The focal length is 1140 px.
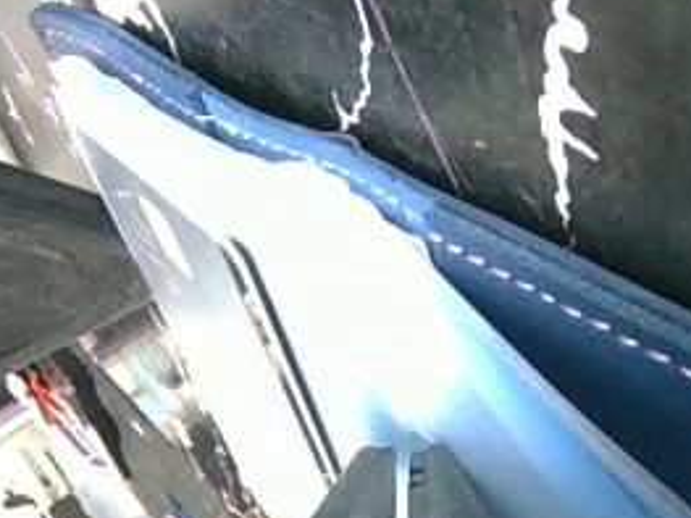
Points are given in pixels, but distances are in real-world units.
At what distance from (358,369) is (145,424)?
0.980 ft

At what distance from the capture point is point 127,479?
1.844 ft

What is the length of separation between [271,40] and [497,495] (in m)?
0.055

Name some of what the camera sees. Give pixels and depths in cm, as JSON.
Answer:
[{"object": "pale pocket leaf", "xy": [537, 440], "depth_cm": 11.0}]

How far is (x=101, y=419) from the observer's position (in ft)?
1.673

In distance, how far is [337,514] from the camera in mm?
113

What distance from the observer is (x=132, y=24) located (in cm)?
16.2

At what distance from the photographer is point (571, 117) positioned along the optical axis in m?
0.086

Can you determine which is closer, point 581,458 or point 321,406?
point 581,458

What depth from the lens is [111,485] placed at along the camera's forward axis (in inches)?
25.18

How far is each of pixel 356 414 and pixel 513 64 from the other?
0.236ft

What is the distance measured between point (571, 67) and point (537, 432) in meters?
0.041

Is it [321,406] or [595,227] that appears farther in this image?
[321,406]

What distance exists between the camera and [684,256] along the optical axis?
0.272 ft

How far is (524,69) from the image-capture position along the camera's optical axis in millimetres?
88

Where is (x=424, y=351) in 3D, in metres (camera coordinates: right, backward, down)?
(0.009, -0.122, 0.010)

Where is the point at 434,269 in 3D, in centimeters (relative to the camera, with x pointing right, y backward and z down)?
(0.9, -11.1, 0.1)

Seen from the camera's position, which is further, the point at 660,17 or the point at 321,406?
the point at 321,406
